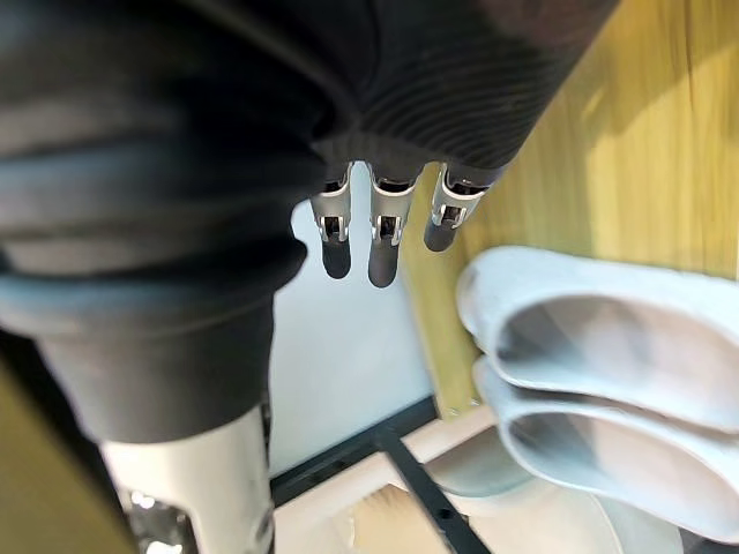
What's the camera's distance to pixel x=353, y=128 (millimetres)? Number only. 63
camera to pixel x=209, y=442 distance pls
In millimetres, please. Number only. 56
Range to pixel x=125, y=293 (millimetres)? Number only. 44
How far is pixel x=691, y=441 from where the picture was taken (millimetres)? Number only. 202
In this photo, does pixel x=661, y=261 lie less than 120 millimeters from the point the shot was taken from? Return a boolean. False
Camera distance of pixel x=694, y=444 (millimetres)? Number only. 200
Tell me the distance from the viewpoint to pixel x=331, y=226. In millimetres, please. Number only. 143
